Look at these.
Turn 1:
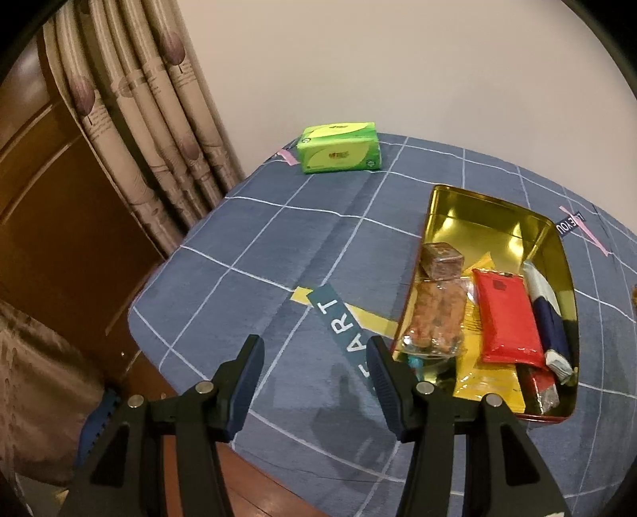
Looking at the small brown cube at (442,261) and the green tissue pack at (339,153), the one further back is the green tissue pack.
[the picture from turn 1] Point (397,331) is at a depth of 0.16 m.
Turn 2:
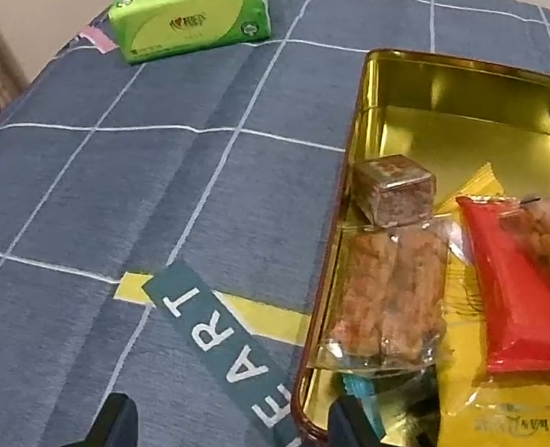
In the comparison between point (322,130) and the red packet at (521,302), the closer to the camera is the red packet at (521,302).
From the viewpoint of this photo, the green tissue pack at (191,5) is 0.35 m away.
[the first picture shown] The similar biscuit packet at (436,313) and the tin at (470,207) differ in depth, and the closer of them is the similar biscuit packet.
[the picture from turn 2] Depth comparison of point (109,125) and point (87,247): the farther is point (109,125).
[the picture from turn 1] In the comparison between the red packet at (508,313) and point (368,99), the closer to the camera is the red packet at (508,313).
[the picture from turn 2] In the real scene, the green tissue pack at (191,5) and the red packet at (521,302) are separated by 0.33 m, point to point.
